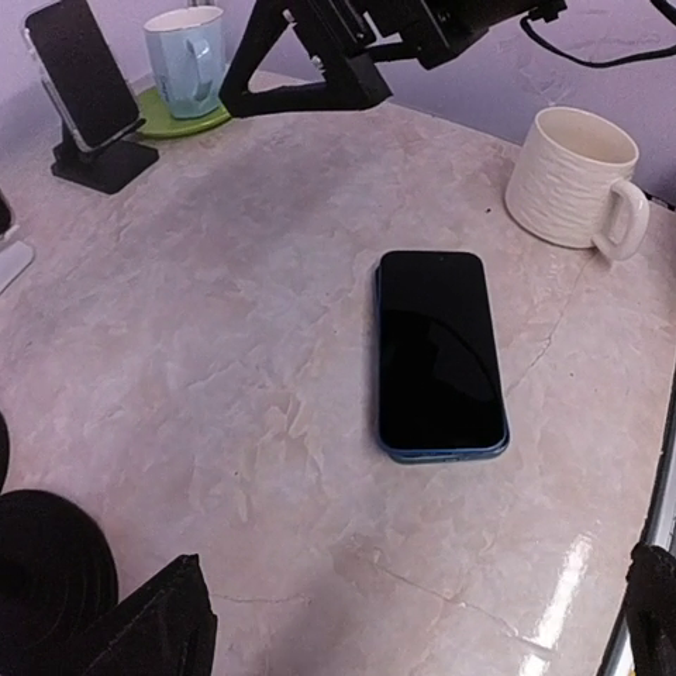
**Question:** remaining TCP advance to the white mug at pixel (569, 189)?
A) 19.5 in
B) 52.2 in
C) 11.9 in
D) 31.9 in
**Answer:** C) 11.9 in

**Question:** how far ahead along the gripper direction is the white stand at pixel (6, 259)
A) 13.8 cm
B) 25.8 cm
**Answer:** B) 25.8 cm

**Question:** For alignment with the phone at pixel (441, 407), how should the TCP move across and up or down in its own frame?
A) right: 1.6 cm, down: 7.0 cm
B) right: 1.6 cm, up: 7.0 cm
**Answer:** A) right: 1.6 cm, down: 7.0 cm

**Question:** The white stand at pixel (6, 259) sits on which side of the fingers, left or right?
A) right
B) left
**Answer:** B) left

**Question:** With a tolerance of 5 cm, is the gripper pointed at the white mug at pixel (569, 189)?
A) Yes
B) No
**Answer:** B) No

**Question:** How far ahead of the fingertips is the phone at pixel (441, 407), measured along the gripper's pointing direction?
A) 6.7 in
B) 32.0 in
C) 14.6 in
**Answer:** A) 6.7 in

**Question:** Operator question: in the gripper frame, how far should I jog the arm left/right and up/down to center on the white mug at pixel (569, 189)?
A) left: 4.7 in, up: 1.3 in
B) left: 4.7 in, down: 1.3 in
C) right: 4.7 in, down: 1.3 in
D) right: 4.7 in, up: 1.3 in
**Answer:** D) right: 4.7 in, up: 1.3 in

